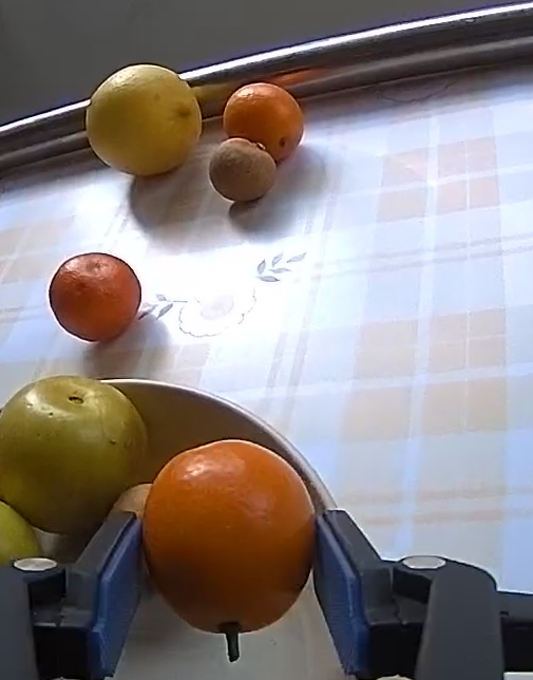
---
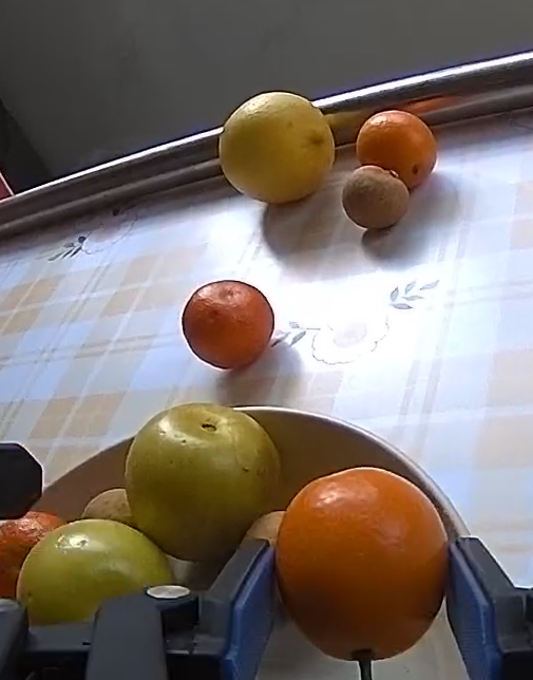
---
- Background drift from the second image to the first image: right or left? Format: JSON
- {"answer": "left"}
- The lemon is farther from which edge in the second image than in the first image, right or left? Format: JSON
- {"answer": "left"}
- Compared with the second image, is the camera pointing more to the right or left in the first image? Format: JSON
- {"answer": "right"}
